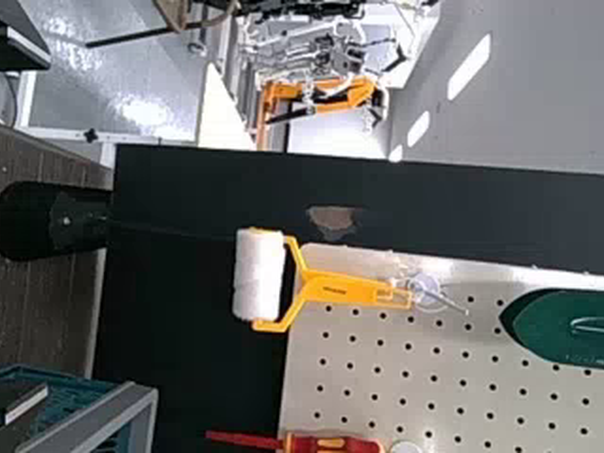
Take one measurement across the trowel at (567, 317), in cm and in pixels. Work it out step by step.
Physical size ≈ 6.0 cm
Edges: (562, 362), (571, 289)
Apparent size = √((571 - 562)² + (362 - 289)²) = 74 px
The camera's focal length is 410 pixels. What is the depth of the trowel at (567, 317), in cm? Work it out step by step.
Distance = focal length × physical size / apparent size = 410 × 6.0 / 74 = 33.2 cm
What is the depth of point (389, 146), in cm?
545.4
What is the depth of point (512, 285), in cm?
42.3
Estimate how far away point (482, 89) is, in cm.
327.4
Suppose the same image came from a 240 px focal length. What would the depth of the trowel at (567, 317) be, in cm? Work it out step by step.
Distance = focal length × physical size / apparent size = 240 × 6.0 / 74 = 19.5 cm
